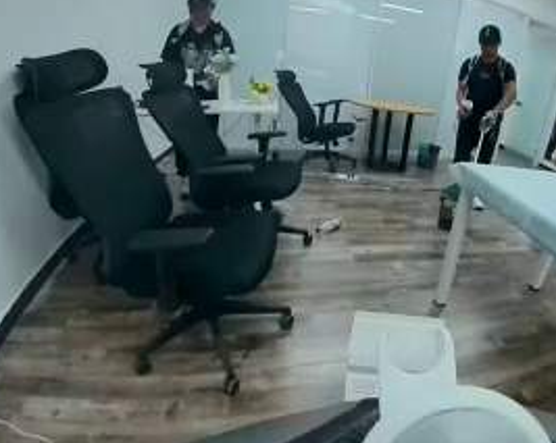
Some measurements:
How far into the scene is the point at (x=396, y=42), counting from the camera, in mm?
I'd say 3532 mm.
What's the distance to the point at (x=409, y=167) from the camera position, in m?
The depth is 3.575 m.
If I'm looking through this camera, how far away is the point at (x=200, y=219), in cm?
138.7 cm, roughly.
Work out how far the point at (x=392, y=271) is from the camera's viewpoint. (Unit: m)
It's 1.724 m away.
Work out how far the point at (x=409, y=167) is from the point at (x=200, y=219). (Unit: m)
My estimate is 2.939 m.
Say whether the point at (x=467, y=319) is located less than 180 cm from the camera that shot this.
yes
